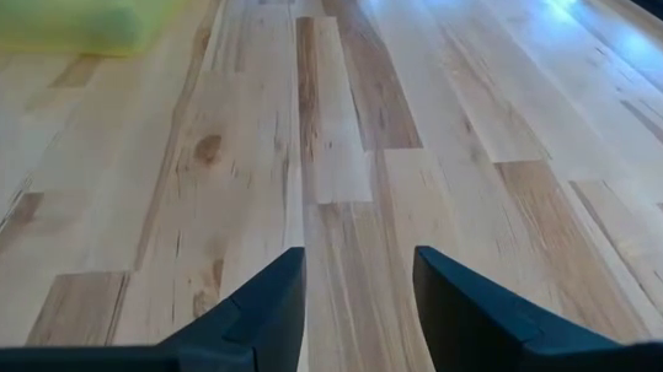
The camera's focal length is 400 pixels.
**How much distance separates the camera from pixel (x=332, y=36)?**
409 millimeters.

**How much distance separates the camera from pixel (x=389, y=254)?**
216 millimeters.

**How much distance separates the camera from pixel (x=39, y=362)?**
34 millimeters.

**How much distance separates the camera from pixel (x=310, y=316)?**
189 millimeters.

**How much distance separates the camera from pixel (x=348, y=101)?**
322 millimeters.

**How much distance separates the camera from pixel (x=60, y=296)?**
191 millimeters.

